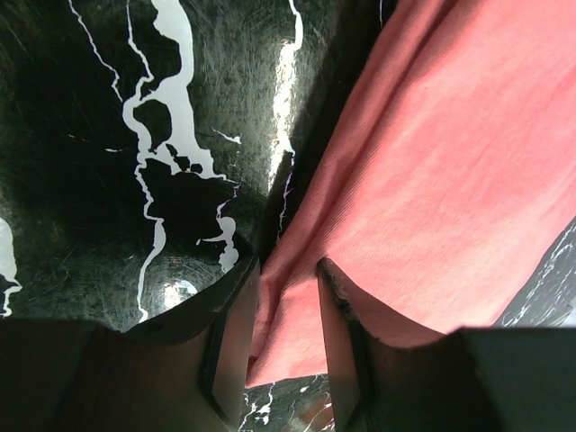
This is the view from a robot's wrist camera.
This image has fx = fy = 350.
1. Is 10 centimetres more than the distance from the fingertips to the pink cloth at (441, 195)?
yes
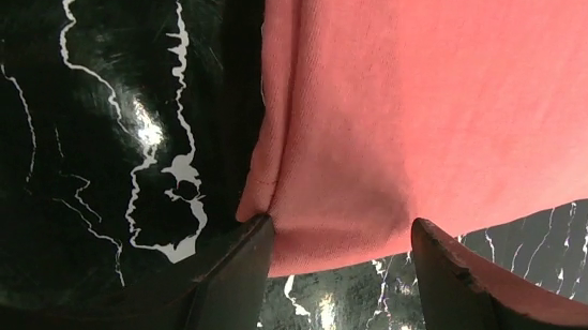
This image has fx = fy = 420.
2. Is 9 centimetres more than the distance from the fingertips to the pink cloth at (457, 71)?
yes
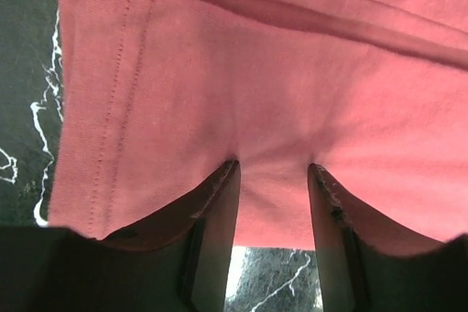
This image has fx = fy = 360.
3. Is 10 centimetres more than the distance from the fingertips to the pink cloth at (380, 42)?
yes
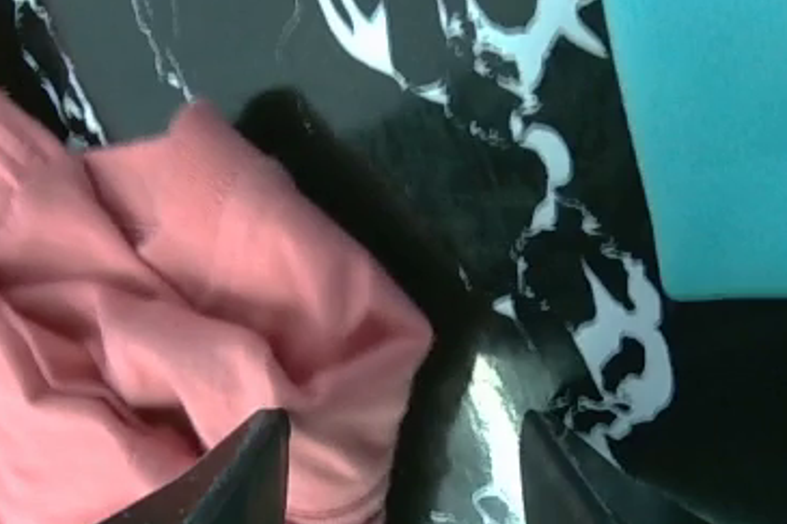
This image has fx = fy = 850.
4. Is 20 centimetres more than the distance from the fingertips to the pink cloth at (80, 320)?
yes
